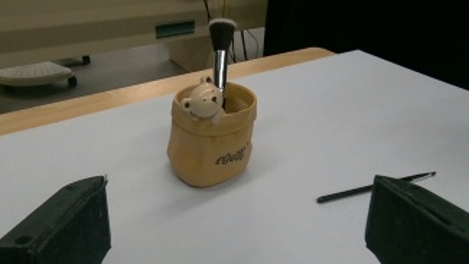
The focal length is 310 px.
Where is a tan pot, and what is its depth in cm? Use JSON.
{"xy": [209, 147], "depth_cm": 27.5}
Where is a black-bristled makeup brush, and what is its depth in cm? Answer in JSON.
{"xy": [222, 25], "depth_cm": 29.6}
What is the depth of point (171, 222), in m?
0.27
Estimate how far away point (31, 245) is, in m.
0.06
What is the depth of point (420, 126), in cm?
41.5
